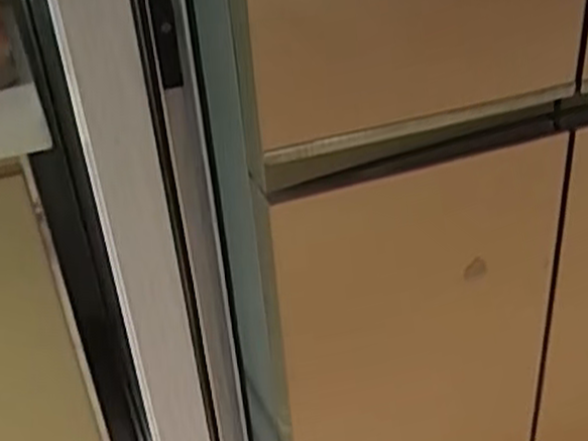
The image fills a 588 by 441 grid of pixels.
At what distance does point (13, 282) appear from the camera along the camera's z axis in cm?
141.1

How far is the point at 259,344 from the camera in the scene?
1.278m

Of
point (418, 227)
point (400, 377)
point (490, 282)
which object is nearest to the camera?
point (418, 227)

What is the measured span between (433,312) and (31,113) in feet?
2.038

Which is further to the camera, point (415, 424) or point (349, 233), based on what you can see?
point (415, 424)

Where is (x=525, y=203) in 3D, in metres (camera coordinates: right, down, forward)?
(0.304, -0.022, 1.000)

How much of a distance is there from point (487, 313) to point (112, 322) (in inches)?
29.33

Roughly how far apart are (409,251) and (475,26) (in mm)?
337

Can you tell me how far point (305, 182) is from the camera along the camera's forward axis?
2.880 ft

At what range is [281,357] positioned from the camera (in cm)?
127.1

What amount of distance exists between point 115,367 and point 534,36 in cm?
106.3

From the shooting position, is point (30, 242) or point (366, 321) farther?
point (30, 242)

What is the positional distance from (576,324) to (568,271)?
0.112m

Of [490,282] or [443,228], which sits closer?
[443,228]

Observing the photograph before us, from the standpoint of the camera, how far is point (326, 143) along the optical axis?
0.847 m

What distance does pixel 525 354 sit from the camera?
3.994ft

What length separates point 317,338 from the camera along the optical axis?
121.4 centimetres

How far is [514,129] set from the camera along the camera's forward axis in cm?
95.1

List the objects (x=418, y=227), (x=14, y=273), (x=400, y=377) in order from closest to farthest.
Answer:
(x=418, y=227) → (x=400, y=377) → (x=14, y=273)

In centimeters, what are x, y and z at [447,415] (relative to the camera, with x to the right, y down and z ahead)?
(25.7, 32.7, 129.7)

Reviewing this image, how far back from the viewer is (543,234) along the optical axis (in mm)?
1056

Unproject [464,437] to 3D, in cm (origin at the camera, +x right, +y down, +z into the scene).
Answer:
(29.1, 37.0, 131.7)

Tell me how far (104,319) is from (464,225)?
0.824 m
